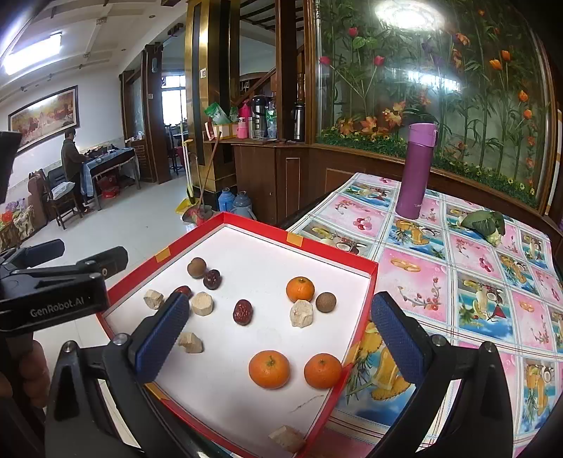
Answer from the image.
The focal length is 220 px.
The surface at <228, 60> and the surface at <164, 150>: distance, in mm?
Measured point to point, the surface at <228, 60> and the surface at <164, 150> are 2137 mm apart.

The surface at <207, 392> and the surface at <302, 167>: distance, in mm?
Measured point to point, the surface at <207, 392> and the surface at <302, 167> are 1525 mm apart.

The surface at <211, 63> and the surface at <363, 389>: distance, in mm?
Measured point to point, the surface at <211, 63> and the surface at <363, 389> are 2309 mm apart.

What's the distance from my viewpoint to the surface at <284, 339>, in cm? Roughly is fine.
The z-distance from the camera to the surface at <284, 339> is 20 cm.

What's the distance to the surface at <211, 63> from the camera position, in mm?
The camera is separated from the surface at <211, 63> by 1505 mm.

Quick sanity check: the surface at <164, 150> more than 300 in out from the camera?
no

